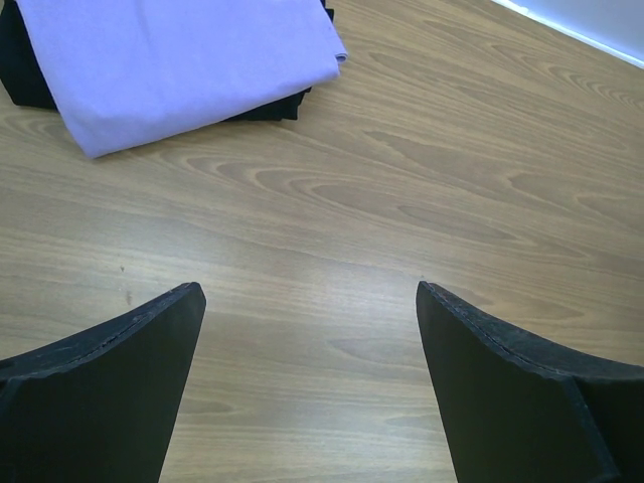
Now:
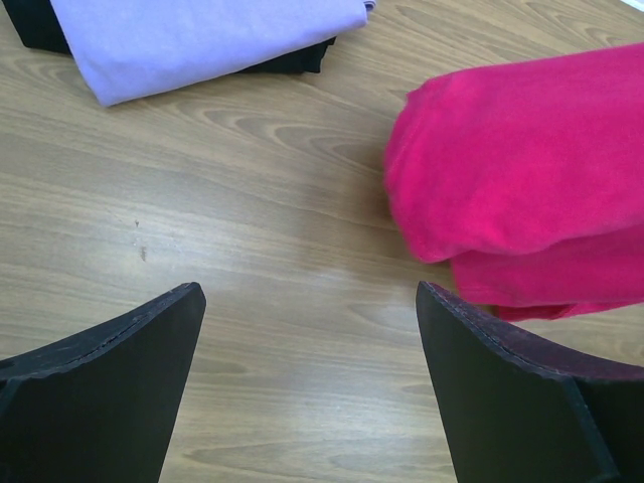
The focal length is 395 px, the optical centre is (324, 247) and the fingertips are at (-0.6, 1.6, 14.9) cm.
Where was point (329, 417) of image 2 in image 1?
[314, 452]
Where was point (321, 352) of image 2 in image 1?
[304, 388]
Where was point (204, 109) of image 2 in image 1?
[187, 156]
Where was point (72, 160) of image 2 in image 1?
[59, 210]
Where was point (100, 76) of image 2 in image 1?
[85, 131]
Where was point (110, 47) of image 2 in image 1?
[96, 105]
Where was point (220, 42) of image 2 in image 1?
[201, 97]
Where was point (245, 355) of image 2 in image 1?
[229, 394]
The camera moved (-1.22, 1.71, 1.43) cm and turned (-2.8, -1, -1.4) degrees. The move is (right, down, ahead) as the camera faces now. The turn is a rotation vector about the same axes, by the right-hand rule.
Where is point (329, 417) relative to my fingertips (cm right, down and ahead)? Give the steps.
Same point in image 1: (314, 452)
Lens distortion: small
Without the rotation = (314, 452) rotated by (2.8, 1, 1.4) degrees = (316, 428)
Disparity in x = 316 - 329 = -13 px
Pixels from centre = 316 - 324 = -8 px
Depth = (focal length × move right - pixels from centre × move ahead) / disparity = (395 × (-1.22) - (-8) × 1.43) / (-13) = (-481.9 - (-11.44)) / (-13) = -470.46 / (-13) = 36.2 cm
Right of the camera = (x - centre x) × depth / focal length = (329 - 324) × 36.2 / 395 = 0.5 cm
Down from the camera = (y - centre y) × depth / focal length = (417 - 247) × 36.2 / 395 = 15.6 cm
From the fingertips = (right, down, depth) - fingertips = (0.5, 15.6, 36.2) - (-0.6, 1.6, 14.9) = (1.1, 14.0, 21.3) cm
Would the fingertips close on that exact spot? no
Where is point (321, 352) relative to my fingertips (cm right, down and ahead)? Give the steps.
Same point in image 1: (304, 388)
Lens distortion: small
Without the rotation = (304, 388) rotated by (2.8, 1, 1.4) degrees = (308, 366)
Disparity in y = 366 - 352 = 14 px
Pixels from centre = 366 - 247 = 119 px
Depth = (focal length × move down - pixels from centre × move ahead) / disparity = (395 × 1.71 - 119 × 1.43) / 14 = (675.45 - 170.17) / 14 = 505.28 / 14 = 36.1 cm
Right of the camera = (x - centre x) × depth / focal length = (321 - 324) × 36.1 / 395 = -0.3 cm
Down from the camera = (y - centre y) × depth / focal length = (352 - 247) × 36.1 / 395 = 9.6 cm
From the fingertips = (right, down, depth) - fingertips = (-0.3, 9.6, 36.1) - (-0.6, 1.6, 14.9) = (0.3, 8.0, 21.2) cm
Would the fingertips close on that exact spot? no
